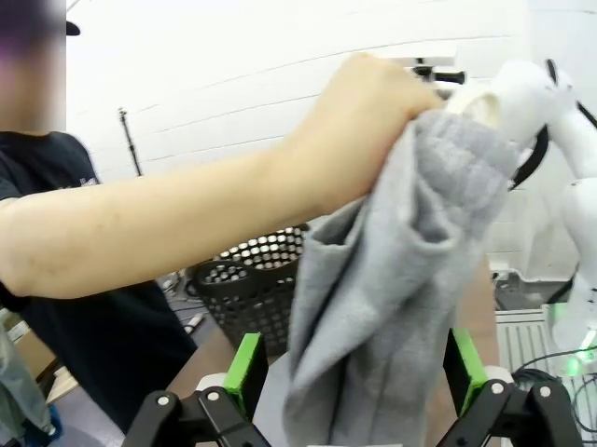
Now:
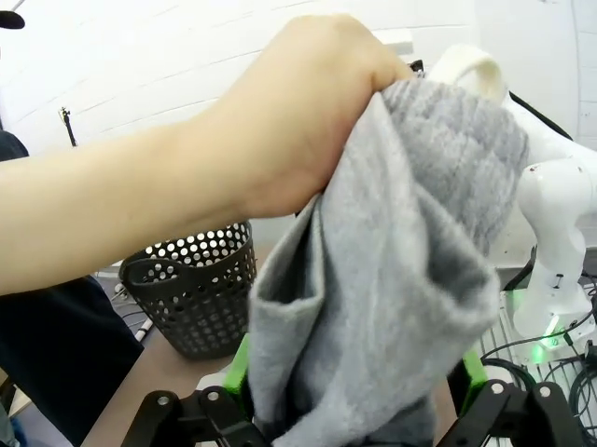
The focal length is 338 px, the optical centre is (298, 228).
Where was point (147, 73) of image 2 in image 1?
[204, 77]
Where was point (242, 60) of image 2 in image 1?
[298, 68]
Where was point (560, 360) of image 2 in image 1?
[593, 374]
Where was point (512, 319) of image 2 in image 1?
[552, 332]
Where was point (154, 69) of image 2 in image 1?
[210, 73]
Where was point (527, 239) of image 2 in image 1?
[571, 255]
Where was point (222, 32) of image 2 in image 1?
[277, 39]
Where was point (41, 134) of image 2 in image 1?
[95, 132]
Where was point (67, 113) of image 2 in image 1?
[124, 113]
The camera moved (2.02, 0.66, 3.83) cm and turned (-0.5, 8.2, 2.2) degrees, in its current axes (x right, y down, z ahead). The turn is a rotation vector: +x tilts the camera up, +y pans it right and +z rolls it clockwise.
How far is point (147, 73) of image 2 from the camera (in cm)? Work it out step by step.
In image 1: (204, 77)
Lens distortion: too large to triangulate
Estimated depth ≈ 162.6 cm
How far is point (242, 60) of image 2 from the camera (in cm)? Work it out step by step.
In image 1: (298, 68)
Lens distortion: too large to triangulate
Estimated depth ≈ 152.8 cm
